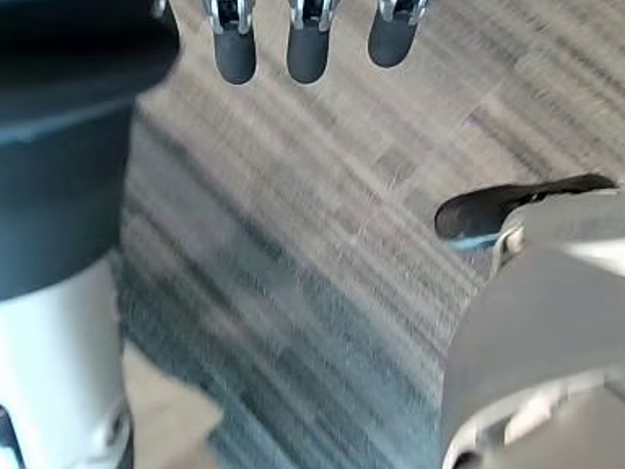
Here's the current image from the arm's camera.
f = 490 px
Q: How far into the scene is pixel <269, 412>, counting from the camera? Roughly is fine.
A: 75 cm
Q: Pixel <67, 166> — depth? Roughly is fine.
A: 6 cm
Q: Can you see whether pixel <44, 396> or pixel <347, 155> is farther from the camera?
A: Pixel <347, 155>
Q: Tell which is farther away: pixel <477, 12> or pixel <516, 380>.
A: Pixel <477, 12>
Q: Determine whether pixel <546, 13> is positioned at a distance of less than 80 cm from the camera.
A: Yes
